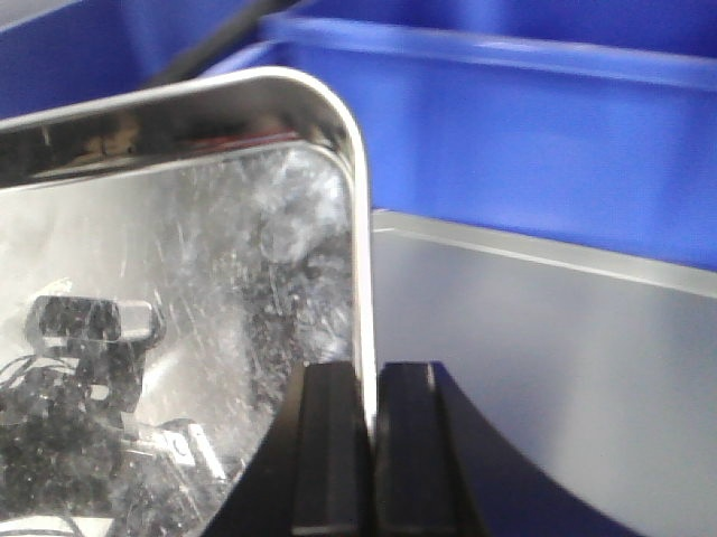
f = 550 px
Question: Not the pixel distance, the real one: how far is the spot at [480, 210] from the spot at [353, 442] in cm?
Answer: approximately 33.2 cm

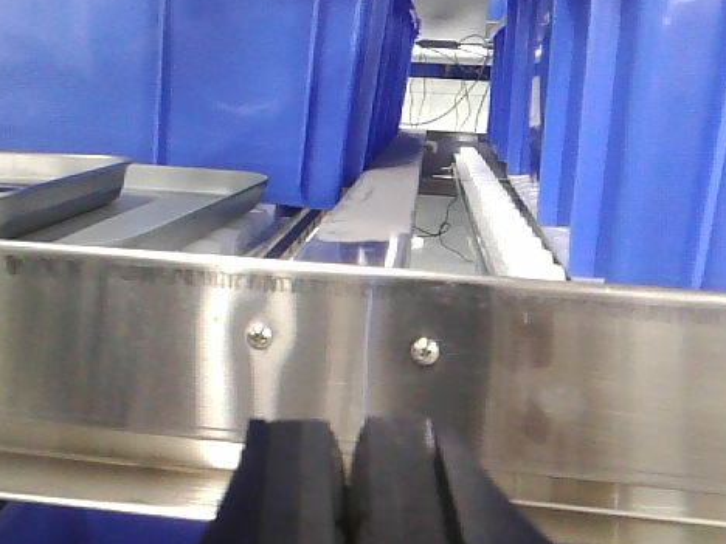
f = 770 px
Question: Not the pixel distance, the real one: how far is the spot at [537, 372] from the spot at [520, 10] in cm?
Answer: approximately 42.9 cm

